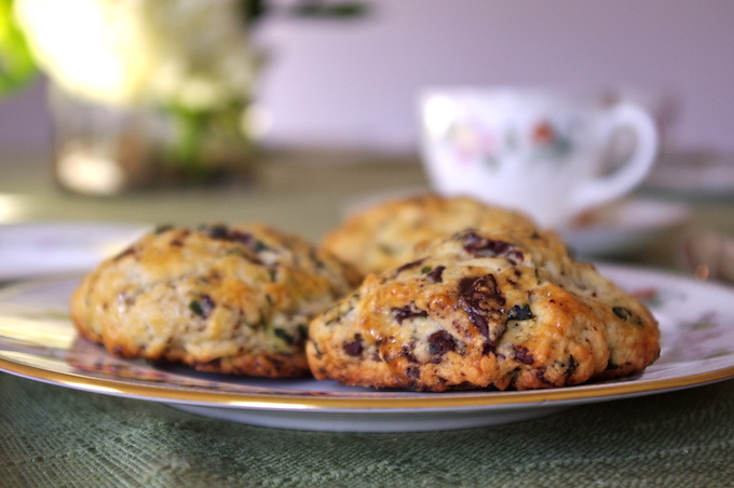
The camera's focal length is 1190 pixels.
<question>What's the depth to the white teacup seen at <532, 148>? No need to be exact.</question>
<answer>Roughly 496 millimetres.</answer>
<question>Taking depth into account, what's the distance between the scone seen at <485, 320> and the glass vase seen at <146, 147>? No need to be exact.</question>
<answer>Straight line: 343 millimetres.</answer>
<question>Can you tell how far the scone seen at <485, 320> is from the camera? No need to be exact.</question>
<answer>Close to 305 millimetres.</answer>
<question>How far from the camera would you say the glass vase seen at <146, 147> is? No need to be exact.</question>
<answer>Looks like 609 millimetres.</answer>
